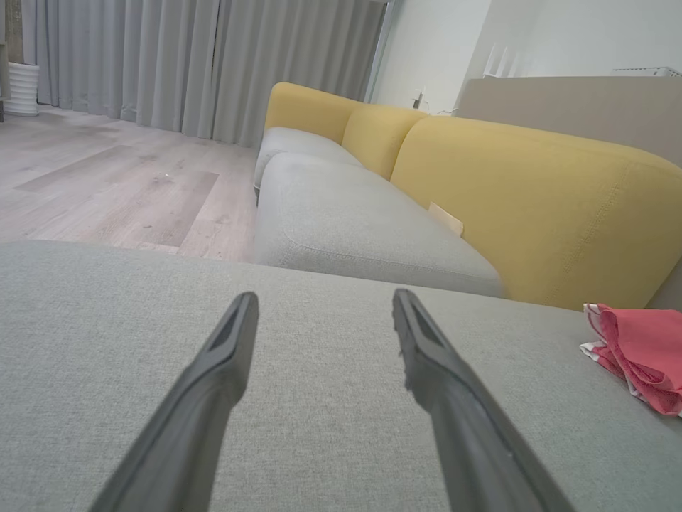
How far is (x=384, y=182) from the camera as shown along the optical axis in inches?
58.92

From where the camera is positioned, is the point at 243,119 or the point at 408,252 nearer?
the point at 408,252

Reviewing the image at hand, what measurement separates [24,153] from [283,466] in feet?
7.72

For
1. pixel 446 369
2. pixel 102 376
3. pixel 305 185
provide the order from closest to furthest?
pixel 446 369 → pixel 102 376 → pixel 305 185

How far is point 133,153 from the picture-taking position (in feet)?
7.47

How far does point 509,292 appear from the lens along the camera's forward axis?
87.1cm

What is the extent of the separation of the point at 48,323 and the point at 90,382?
0.282 ft

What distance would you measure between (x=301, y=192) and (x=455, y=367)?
3.040 ft

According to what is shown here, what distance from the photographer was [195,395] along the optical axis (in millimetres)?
68

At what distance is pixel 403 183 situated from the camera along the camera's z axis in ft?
5.27

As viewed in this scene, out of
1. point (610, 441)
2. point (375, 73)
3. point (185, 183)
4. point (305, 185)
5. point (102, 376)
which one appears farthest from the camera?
point (375, 73)

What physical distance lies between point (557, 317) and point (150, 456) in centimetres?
66.9

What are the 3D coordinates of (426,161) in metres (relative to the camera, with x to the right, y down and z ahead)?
(0.344, -0.384, 1.439)

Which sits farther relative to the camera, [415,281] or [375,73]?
[375,73]

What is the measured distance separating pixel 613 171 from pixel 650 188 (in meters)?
0.07

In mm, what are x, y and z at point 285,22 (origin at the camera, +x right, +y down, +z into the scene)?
(-515, -2181, 3261)

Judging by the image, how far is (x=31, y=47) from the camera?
114.08 inches

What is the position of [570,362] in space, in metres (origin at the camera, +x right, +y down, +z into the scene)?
(0.283, 0.131, 0.431)

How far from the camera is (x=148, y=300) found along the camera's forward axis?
1.096 feet

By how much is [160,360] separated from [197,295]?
0.347 feet

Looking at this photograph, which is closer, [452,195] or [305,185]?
[305,185]

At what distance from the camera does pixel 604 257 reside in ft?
2.44

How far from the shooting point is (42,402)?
208 mm
